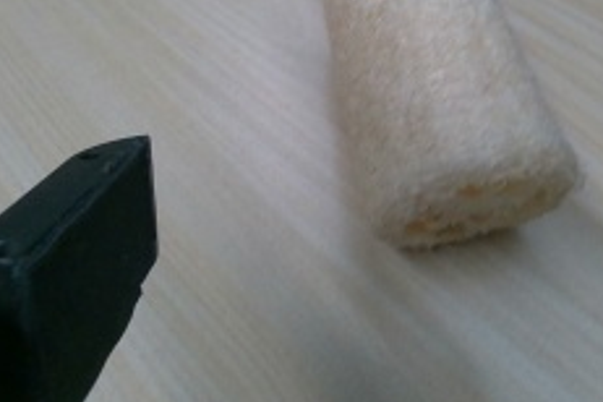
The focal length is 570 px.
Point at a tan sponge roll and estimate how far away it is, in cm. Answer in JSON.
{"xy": [463, 160], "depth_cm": 11.6}
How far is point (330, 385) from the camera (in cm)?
13.7
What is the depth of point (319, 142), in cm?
17.3
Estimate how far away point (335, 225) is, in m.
0.159
